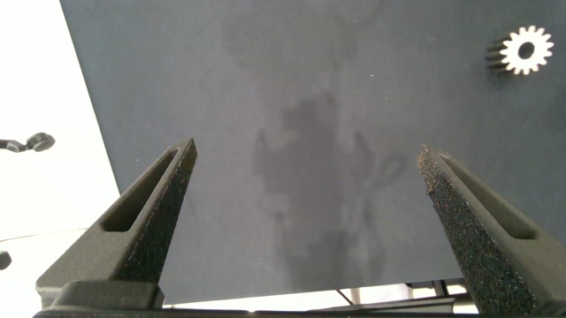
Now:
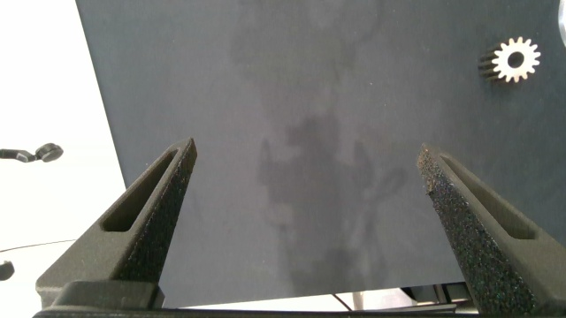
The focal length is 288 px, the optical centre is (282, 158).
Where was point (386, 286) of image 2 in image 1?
[384, 283]
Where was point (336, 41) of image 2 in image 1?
[335, 29]
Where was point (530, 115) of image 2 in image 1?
[537, 108]
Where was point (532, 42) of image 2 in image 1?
[545, 32]
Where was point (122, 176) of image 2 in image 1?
[112, 171]
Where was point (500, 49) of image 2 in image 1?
[510, 38]
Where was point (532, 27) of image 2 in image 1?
[545, 15]
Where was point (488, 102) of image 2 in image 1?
[494, 95]
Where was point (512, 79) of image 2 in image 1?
[521, 71]
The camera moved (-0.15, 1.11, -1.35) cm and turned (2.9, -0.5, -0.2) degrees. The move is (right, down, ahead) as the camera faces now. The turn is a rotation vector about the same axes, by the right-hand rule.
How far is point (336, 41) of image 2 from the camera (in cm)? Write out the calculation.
Match in image 1: (335, 29)
Lens distortion: small
Corrected for the turn = (335, 29) rotated by (-2.9, 0.5, 0.2) degrees = (337, 46)
Disparity in y = 46 - 41 = 5 px, too small to triangulate
Depth ≈ 31.3 cm
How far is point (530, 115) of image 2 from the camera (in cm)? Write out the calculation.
Match in image 1: (537, 108)
Lens distortion: small
Corrected for the turn = (537, 108) rotated by (-2.9, 0.5, 0.2) degrees = (540, 123)
Disparity in x = 540 - 530 = 10 px
Pixels from centre = 540 - 282 = 258 px
Depth = (focal length * move right - pixels from centre * move ahead) / disparity = (288 * (-0.15) - 258 * (-1.35)) / 10 = (-43.2 - (-348.3)) / 10 = 305.1 / 10 = 30.5 cm
